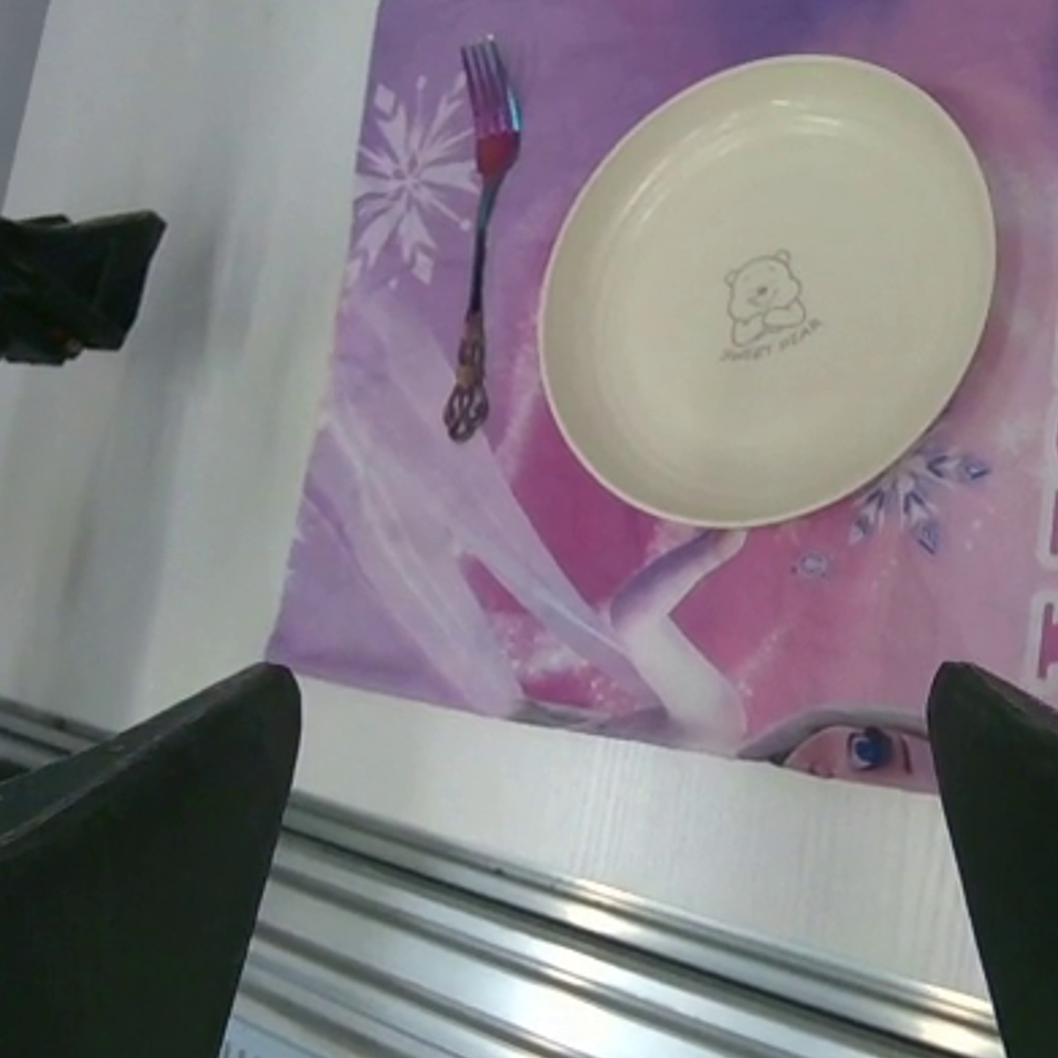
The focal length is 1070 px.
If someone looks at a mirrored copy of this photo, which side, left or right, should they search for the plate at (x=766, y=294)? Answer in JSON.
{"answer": "left"}
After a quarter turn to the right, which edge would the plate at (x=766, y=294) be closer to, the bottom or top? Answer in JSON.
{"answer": "bottom"}
